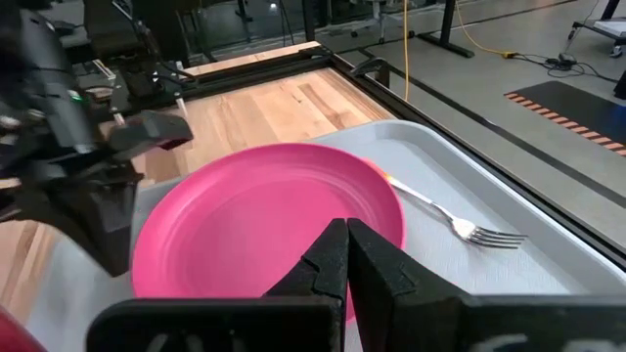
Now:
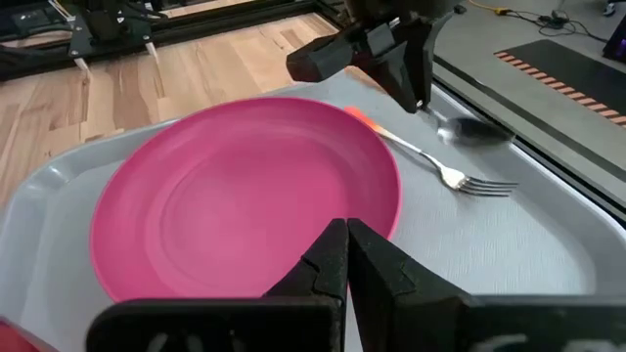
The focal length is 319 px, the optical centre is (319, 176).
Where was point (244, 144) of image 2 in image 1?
[265, 194]
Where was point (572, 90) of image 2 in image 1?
[586, 129]
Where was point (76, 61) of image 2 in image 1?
[115, 116]
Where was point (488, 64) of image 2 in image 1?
[499, 104]
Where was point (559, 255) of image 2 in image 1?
hidden
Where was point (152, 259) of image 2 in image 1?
hidden
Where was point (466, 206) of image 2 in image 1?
[477, 257]
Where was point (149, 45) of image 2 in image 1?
[179, 100]
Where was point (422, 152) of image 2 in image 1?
[433, 203]
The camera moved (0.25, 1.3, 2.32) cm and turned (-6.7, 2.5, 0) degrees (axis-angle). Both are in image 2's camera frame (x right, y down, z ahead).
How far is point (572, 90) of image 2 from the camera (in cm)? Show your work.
Same point in image 1: (586, 129)
Lens distortion: small
Without the rotation = (586, 129) rotated by (6.7, -2.5, 0) degrees = (569, 92)
Disparity in x = 569 - 572 = -3 px, too small to triangulate
Estimated depth ~ 176.6 cm
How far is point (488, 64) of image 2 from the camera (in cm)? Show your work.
Same point in image 1: (499, 104)
Lens distortion: small
Without the rotation = (499, 104) rotated by (6.7, -2.5, 0) degrees = (487, 66)
Disparity in y = 66 - 64 = 2 px, too small to triangulate
Estimated depth ~ 202.5 cm
